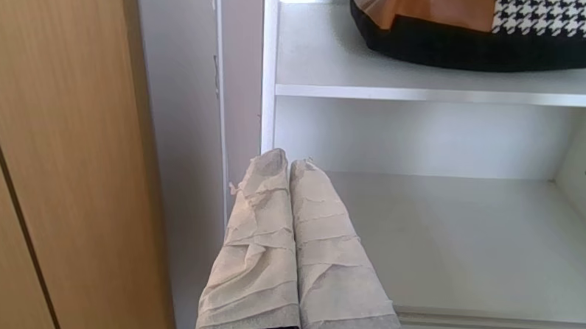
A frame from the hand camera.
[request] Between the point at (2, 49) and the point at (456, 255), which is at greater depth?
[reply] The point at (456, 255)
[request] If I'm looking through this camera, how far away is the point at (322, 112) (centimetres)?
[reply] Approximately 124.1cm
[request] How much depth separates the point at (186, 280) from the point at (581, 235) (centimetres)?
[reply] Approximately 38.1cm
